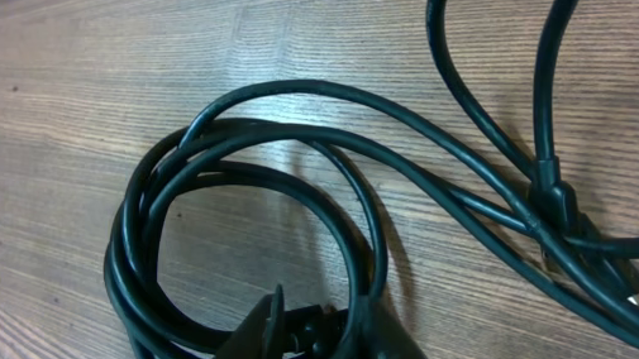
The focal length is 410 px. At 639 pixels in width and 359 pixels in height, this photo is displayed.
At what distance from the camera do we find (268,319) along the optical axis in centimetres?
7.9

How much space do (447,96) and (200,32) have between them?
157 millimetres

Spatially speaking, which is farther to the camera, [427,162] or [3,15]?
[3,15]

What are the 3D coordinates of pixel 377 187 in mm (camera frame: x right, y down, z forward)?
(25, 3, 179)

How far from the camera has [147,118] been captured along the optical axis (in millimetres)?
255

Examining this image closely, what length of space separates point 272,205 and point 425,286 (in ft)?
0.266

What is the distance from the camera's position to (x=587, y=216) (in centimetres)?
14.1

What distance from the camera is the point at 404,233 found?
0.170m

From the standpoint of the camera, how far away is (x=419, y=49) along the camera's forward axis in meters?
0.180

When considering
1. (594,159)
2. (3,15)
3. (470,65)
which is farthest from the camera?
(3,15)

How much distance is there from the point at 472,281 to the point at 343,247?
52mm

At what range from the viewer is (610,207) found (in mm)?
139

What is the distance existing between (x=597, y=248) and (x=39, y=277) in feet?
1.040

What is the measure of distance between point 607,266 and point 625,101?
5.9 cm

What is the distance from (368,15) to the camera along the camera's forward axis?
19.5 cm

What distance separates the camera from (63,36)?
0.318m

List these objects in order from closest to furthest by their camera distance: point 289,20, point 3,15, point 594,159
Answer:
point 594,159 → point 289,20 → point 3,15

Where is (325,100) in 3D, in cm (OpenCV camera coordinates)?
(0.3, -3.8, 19.8)

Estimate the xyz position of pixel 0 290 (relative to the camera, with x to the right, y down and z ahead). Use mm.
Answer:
(-228, 79, 297)

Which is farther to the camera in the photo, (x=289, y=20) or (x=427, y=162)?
(x=289, y=20)

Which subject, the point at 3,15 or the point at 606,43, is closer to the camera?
the point at 606,43

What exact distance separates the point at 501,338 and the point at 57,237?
27.4 cm

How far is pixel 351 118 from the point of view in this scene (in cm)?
19.0
